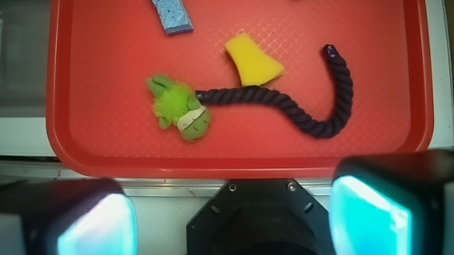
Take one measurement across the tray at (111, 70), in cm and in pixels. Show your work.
True size ≈ 39.4 cm
Opposite edges: (50, 39), (427, 39)
Size in the image = 427 − 50 = 377 px
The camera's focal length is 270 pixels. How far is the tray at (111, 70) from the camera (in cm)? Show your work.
Distance = focal length × true size / size in the image = 270 × 39.4 / 377 = 28.2 cm
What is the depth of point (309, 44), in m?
0.276
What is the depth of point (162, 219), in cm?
26.1
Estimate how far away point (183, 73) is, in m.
0.269
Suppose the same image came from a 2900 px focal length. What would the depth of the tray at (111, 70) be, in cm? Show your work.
Distance = focal length × true size / size in the image = 2900 × 39.4 / 377 = 303.1 cm
